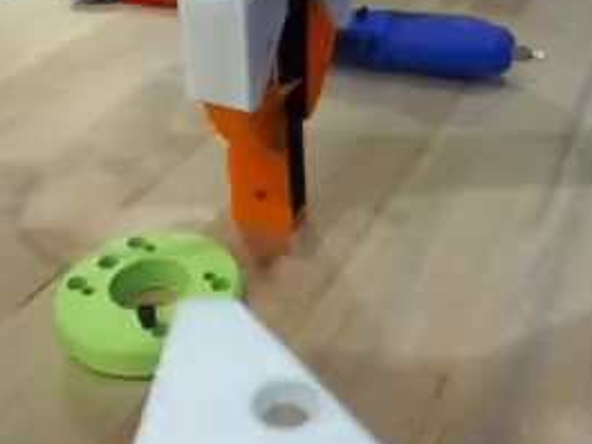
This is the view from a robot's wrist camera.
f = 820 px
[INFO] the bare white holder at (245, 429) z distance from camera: 5.1 inches
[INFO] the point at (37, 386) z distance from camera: 15.1 inches
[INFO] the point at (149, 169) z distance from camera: 20.7 inches
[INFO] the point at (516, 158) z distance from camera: 20.5 inches
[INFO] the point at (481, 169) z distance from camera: 20.1 inches
